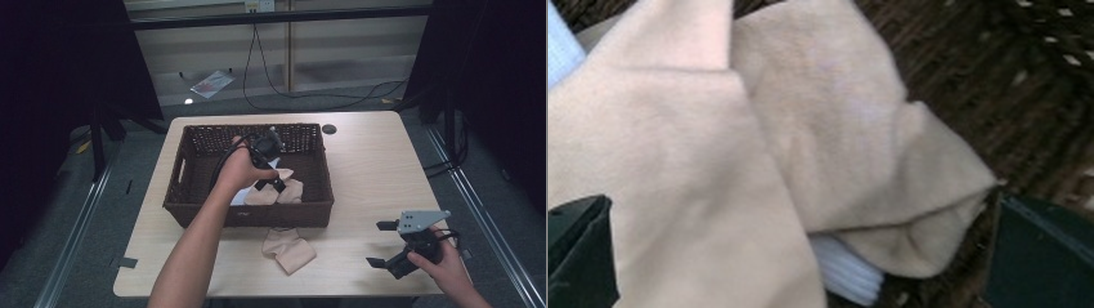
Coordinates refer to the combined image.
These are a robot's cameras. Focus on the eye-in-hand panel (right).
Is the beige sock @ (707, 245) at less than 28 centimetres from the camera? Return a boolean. True
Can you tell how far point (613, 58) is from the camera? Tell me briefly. Its depth is about 13.1 centimetres.
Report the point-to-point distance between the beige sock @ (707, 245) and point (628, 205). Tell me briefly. Somewhere around 2.9 centimetres.
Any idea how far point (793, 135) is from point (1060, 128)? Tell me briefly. About 11.8 centimetres.
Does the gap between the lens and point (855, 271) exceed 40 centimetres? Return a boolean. False
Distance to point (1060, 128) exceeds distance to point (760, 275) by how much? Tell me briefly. About 5.9 centimetres further away.
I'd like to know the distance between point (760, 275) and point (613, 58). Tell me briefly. 8.3 centimetres or so.
